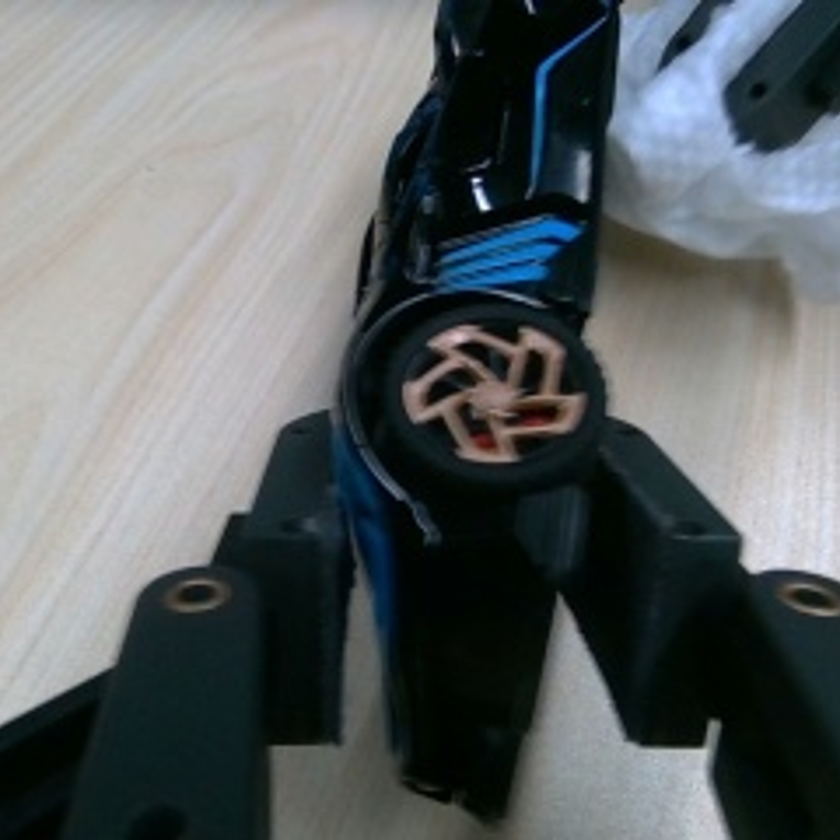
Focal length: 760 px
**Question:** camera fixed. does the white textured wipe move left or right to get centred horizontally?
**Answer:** left

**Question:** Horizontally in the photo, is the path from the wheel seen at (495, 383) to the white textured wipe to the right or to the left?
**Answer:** right

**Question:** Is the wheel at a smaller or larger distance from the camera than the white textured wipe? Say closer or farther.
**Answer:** closer

